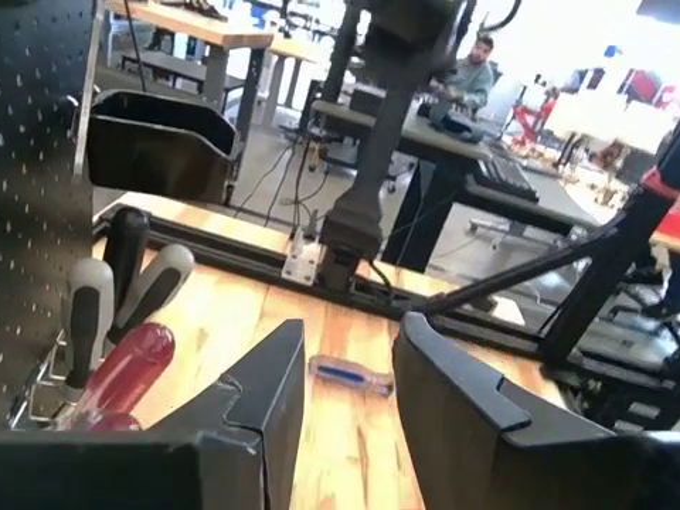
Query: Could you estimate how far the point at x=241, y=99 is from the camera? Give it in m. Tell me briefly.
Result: Estimated at 2.47 m.
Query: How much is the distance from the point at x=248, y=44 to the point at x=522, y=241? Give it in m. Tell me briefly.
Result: approx 2.38 m
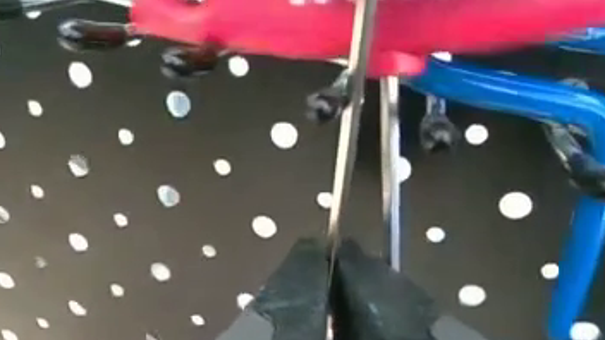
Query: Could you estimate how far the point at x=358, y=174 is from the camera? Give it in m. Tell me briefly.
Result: Estimated at 0.12 m.
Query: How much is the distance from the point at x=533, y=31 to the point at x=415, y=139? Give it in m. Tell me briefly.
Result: approx 0.04 m
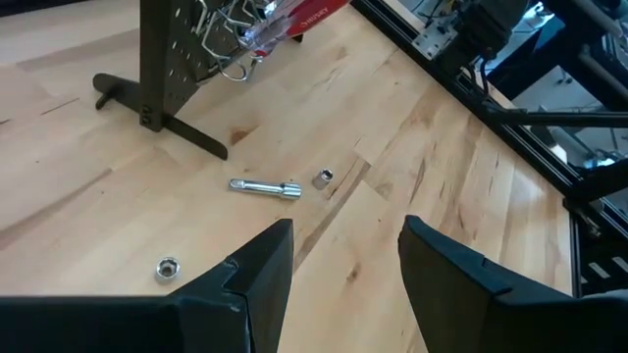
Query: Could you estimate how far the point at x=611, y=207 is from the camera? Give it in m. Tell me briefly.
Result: Estimated at 0.62 m.
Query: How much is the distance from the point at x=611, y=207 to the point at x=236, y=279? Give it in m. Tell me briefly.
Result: approx 0.82 m
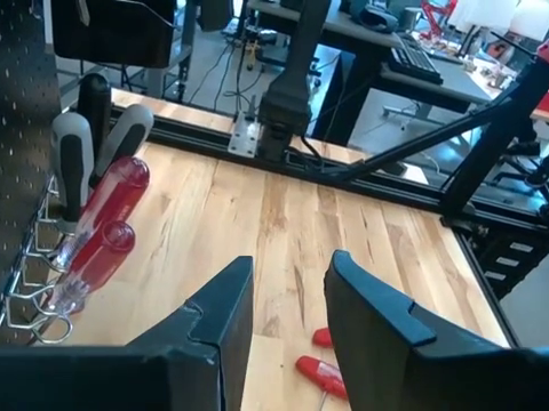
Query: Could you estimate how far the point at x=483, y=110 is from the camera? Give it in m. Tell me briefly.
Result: Estimated at 0.62 m.
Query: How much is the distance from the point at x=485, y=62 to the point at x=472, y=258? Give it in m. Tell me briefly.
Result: approx 2.41 m
